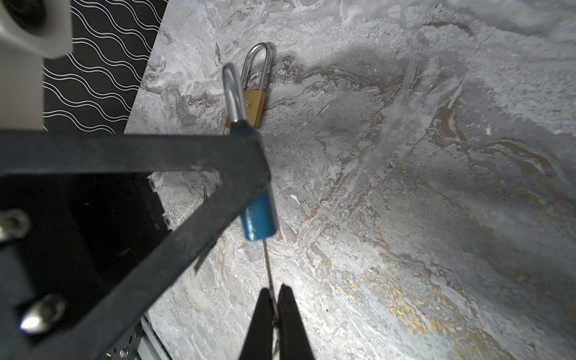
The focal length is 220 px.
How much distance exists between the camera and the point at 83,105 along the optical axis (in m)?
0.49

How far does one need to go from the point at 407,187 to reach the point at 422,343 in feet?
0.34

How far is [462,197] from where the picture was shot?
0.16 meters

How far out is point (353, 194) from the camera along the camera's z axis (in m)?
0.20

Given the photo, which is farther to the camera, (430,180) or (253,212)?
(430,180)

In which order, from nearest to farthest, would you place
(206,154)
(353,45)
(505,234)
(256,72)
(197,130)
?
(206,154)
(505,234)
(353,45)
(256,72)
(197,130)

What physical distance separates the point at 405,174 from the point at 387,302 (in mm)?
95

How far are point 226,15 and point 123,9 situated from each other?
1.169 ft

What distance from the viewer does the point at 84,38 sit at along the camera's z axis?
465mm

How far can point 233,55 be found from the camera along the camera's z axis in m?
0.34

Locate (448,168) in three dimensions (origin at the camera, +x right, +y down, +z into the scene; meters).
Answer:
(0.119, -0.008, 0.170)

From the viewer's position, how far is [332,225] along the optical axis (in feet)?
0.68

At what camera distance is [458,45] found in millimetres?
181

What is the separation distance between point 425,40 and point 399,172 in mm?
112

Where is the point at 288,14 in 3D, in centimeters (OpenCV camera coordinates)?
(0.0, -20.9, 28.9)

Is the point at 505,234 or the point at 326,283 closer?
the point at 505,234

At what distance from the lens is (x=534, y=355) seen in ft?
0.44

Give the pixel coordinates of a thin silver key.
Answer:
[267,263]
